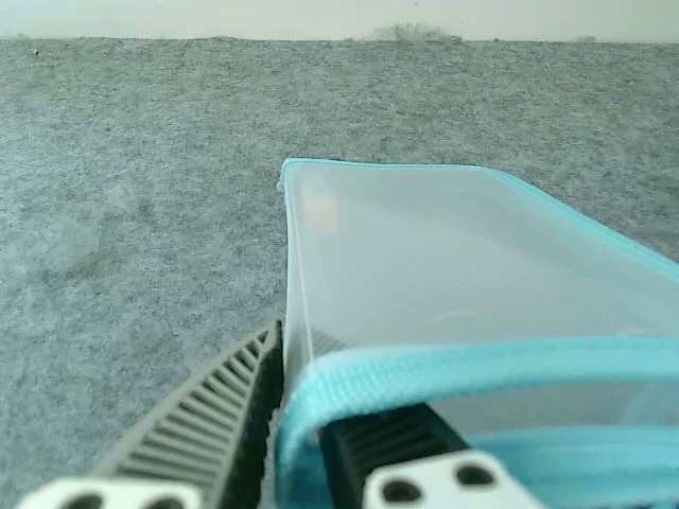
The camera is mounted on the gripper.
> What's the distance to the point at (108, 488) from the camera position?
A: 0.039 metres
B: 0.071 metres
B
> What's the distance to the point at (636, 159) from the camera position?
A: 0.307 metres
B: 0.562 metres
A
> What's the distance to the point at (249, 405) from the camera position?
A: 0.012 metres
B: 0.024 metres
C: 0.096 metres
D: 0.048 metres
C
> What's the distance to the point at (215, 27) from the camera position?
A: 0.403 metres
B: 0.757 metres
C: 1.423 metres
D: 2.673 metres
A
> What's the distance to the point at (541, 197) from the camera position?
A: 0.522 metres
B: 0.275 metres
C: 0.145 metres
B
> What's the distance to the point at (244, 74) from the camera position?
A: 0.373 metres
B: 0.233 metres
A
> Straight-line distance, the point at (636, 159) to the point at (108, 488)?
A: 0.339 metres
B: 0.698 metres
A
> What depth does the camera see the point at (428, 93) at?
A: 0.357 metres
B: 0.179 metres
A
